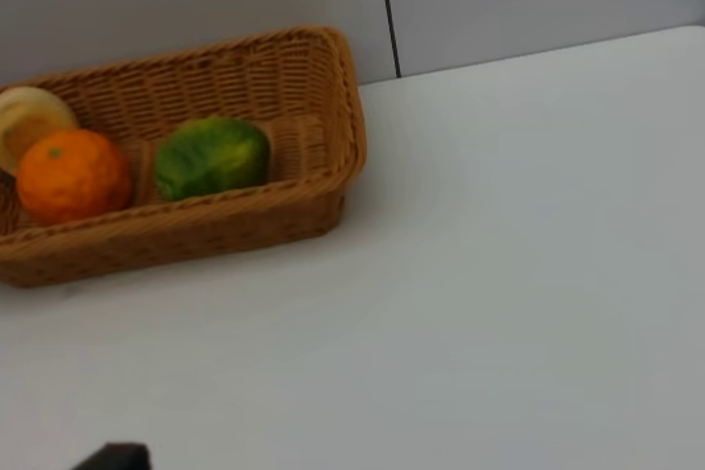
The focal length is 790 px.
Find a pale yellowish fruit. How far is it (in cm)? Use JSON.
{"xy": [28, 120], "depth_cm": 57.1}
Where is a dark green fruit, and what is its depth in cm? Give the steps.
Pixel: (211, 155)
Endpoints: (154, 165), (269, 145)
Size in pixels = sqrt((269 - 154)**2 + (165 - 145)**2) = 117 px
Physical size ~ 7.8 cm
Distance from the camera = focal length * physical size / size in pixels = 790 * 7.8 / 117 = 52.7 cm
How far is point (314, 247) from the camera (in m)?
0.553
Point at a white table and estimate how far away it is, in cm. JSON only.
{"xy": [519, 293], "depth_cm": 49.9}
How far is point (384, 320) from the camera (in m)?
0.497
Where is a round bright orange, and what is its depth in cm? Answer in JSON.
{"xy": [73, 177], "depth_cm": 53.5}
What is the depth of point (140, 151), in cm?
64.0
